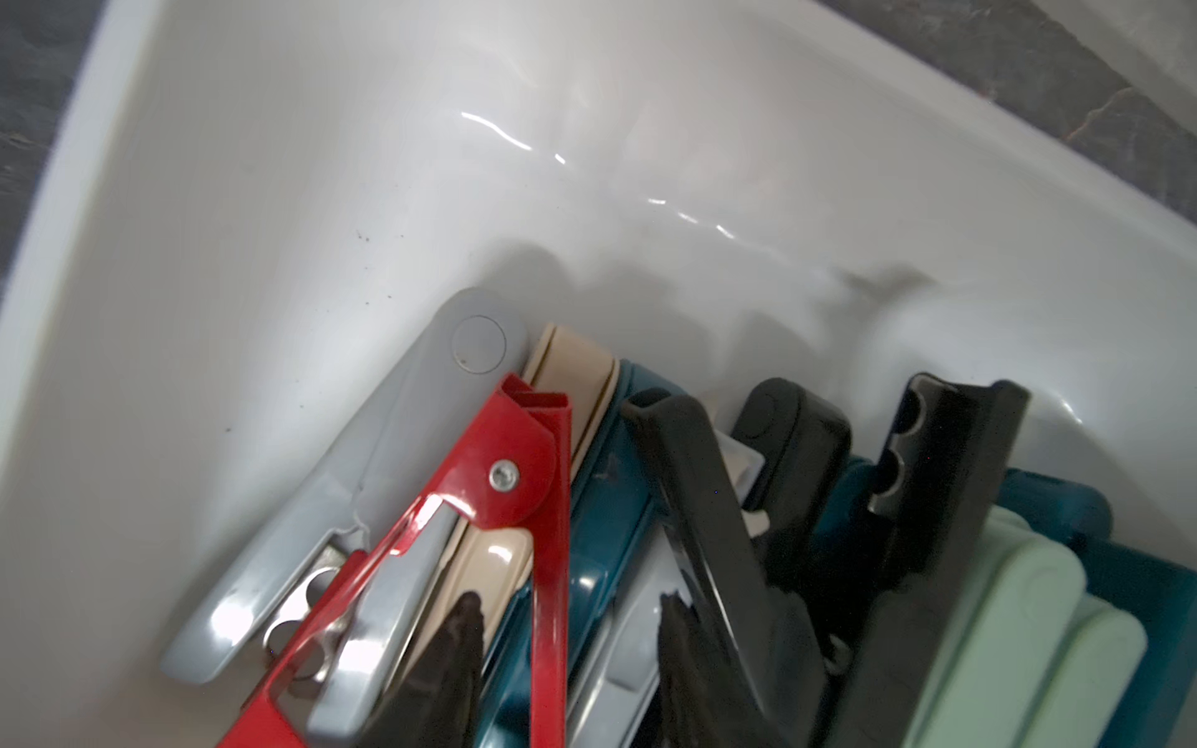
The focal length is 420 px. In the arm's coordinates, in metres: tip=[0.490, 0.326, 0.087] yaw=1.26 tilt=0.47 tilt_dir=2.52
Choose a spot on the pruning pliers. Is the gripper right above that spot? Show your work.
Pruning pliers: pixel (543, 453)
Spot straight below the gripper: (572, 588)
Gap right in the image ≈ -0.008 m
Gap up in the image ≈ 0.032 m
Image right, in the arm's axes = (cos(yaw), sin(yaw)) = (cos(1.26), sin(1.26)) = (0.306, 0.952)
Image up, in the arm's axes = (-sin(yaw), cos(yaw)) = (-0.952, 0.306)
Move = gap right × image right + gap up × image up = -0.008 × (0.306, 0.952) + 0.032 × (-0.952, 0.306) = (-0.033, 0.002) m
New position = tip + move = (0.490, 0.326) + (-0.033, 0.002) = (0.457, 0.328) m
Distance to move = √((-0.033)² + 0.002²) = 0.033 m
Lined up (within 0.02 m)? 0.033 ≥ 0.02, so no
